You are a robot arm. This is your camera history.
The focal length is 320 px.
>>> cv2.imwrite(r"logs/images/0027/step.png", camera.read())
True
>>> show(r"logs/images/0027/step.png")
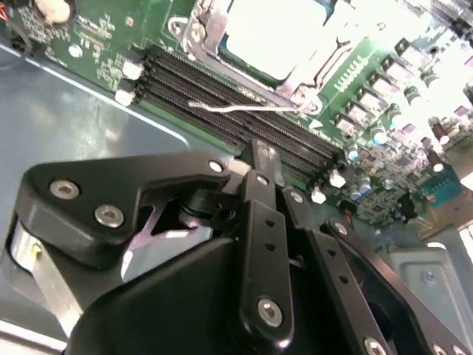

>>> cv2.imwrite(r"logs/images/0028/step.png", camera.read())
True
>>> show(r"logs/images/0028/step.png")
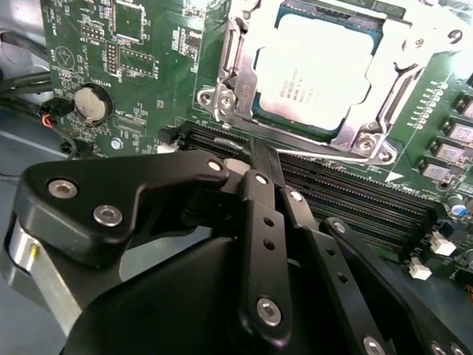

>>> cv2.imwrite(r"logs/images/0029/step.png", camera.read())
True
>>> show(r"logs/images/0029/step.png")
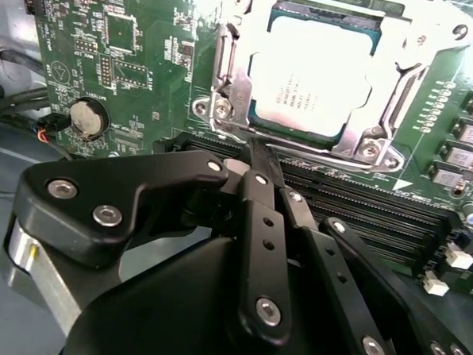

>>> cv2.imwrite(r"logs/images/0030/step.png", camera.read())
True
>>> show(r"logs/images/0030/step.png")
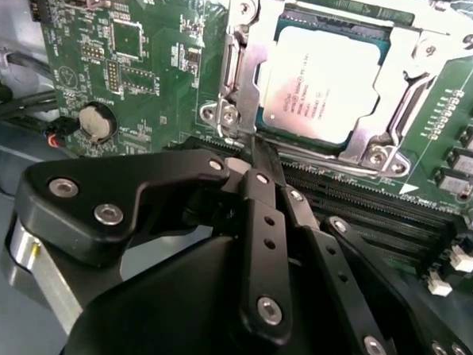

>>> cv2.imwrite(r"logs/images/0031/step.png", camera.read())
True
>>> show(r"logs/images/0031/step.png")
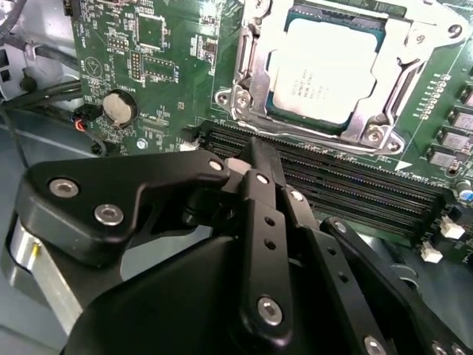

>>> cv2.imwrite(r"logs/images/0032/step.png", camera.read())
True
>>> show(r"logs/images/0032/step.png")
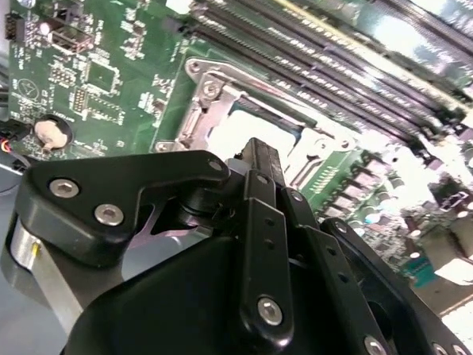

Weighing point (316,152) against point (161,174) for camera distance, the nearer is point (161,174).
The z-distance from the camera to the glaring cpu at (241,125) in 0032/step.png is 17.5 centimetres.
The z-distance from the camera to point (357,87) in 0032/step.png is 16.1 centimetres.
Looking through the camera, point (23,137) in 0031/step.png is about 22.9 centimetres away.
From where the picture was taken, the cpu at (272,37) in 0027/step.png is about 16.6 centimetres away.
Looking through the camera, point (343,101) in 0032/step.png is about 16.6 centimetres away.
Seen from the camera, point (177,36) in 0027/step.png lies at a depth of 18.0 centimetres.
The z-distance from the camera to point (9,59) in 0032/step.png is 17.5 centimetres.
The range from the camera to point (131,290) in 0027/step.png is 6.3 centimetres.
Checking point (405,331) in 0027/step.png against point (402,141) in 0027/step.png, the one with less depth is point (405,331) in 0027/step.png.
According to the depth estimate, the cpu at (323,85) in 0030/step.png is 12.8 centimetres from the camera.
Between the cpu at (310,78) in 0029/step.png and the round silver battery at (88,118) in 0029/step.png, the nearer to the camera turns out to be the cpu.
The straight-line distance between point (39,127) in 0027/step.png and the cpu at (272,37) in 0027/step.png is 16.3 centimetres.
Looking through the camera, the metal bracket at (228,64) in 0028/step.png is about 14.5 centimetres away.
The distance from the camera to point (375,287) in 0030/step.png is 10.2 centimetres.
